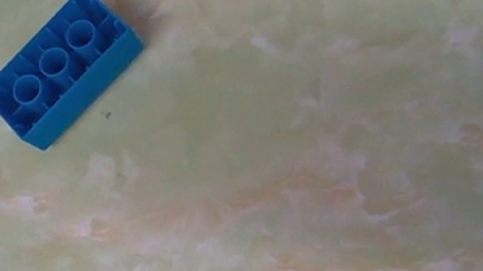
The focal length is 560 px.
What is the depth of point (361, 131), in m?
0.226
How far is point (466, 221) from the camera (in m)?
0.211
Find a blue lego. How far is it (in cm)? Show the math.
Position in the image: (67, 67)
Edge pixels: (10, 125), (115, 15)
Size in the image = √((115 − 10)² + (125 − 15)²) = 152 px
True size ≈ 6.5 cm
Distance from the camera = focal length × true size ÷ size in the image = 560 × 6.5 ÷ 152 = 23.9 cm
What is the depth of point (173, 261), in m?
0.231
